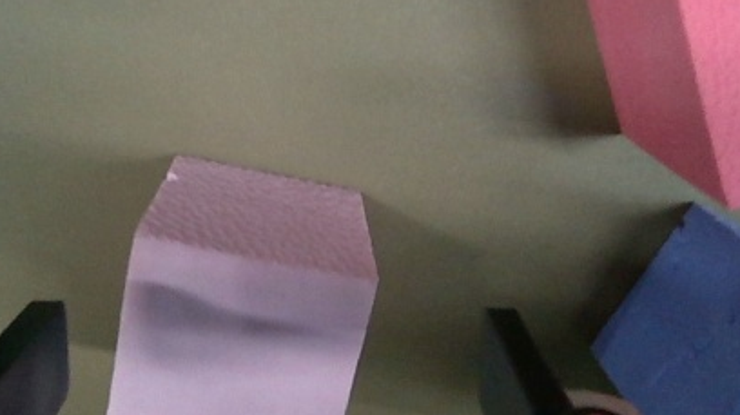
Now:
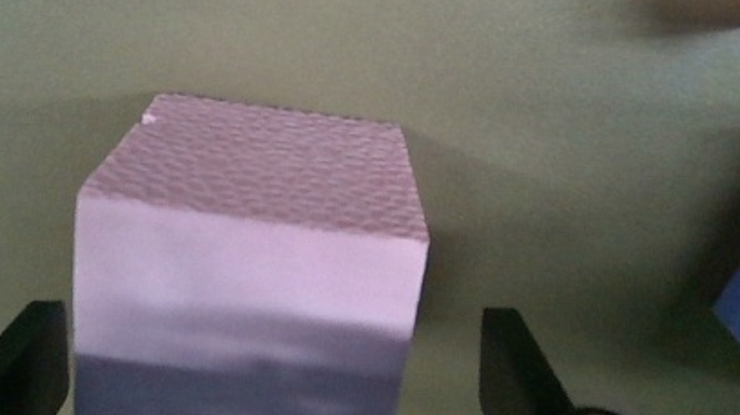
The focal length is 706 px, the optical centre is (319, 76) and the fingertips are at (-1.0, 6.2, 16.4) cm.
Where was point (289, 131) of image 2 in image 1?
[277, 192]
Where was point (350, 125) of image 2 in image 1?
[323, 190]
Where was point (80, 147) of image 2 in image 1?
[110, 193]
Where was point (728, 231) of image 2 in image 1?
[604, 286]
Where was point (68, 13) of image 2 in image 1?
[110, 90]
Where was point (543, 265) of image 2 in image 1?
[462, 305]
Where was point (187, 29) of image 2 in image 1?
[203, 108]
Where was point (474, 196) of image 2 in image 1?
[413, 249]
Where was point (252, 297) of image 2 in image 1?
[251, 316]
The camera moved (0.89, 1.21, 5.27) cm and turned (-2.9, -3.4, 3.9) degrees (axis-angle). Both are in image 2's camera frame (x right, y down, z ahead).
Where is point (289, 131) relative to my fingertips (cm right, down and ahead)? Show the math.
Match in image 1: (277, 192)
Lens distortion: small
Without the rotation = (277, 192) rotated by (2.9, 3.4, -3.9) degrees = (326, 157)
Parallax in x = 326 - 289 = 37 px
Pixels from centre = 326 - 319 = 7 px
Depth = (focal length × move right - pixels from centre × move ahead) / parallax = (706 × 0.89 - 7 × 5.27) / 37 = (628.34 - 36.89) / 37 = 591.45 / 37 = 16.0 cm
Right of the camera = (x - centre x) × depth / focal length = (289 - 319) × 16.0 / 706 = -0.7 cm
Down from the camera = (y - centre y) × depth / focal length = (131 - 76) × 16.0 / 706 = 1.2 cm
Offset = (right, down, depth) - fingertips = (-0.7, 1.2, 16.0) - (-1.0, 6.2, 16.4) = (0.3, -5.0, -0.4) cm
If I closed now, would that point be between the fingertips? no
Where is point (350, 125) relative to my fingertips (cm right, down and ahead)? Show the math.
Match in image 1: (323, 190)
Lens distortion: small
Without the rotation = (323, 190) rotated by (2.9, 3.4, -3.9) degrees = (371, 152)
Parallax in y = 152 - 125 = 27 px
Pixels from centre = 152 - 76 = 76 px
Depth = (focal length × move down - pixels from centre × move ahead) / parallax = (706 × 1.21 - 76 × 5.27) / 27 = (854.26 - 400.52) / 27 = 453.74 / 27 = 16.8 cm
Right of the camera = (x - centre x) × depth / focal length = (350 - 319) × 16.8 / 706 = 0.7 cm
Down from the camera = (y - centre y) × depth / focal length = (125 - 76) × 16.8 / 706 = 1.2 cm
Offset = (right, down, depth) - fingertips = (0.7, 1.2, 16.8) - (-1.0, 6.2, 16.4) = (1.7, -5.0, 0.4) cm
If I closed now, would that point be between the fingertips? no
